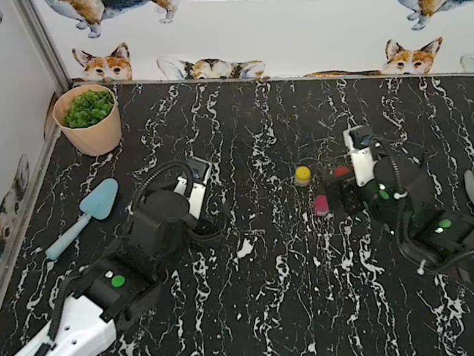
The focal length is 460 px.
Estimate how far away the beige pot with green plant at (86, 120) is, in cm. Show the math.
Edge pixels: (86, 84), (86, 156)
Real span ≈ 16.7 cm
Span in pixels = 156 − 84 = 72 px
Distance = focal length × real span ÷ span in pixels = 460 × 16.7 ÷ 72 = 106.7 cm
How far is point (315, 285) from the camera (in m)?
0.884
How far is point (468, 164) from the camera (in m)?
1.069
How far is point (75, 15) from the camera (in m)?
1.124
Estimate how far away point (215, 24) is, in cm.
116.5
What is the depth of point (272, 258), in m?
0.921
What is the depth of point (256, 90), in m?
1.222
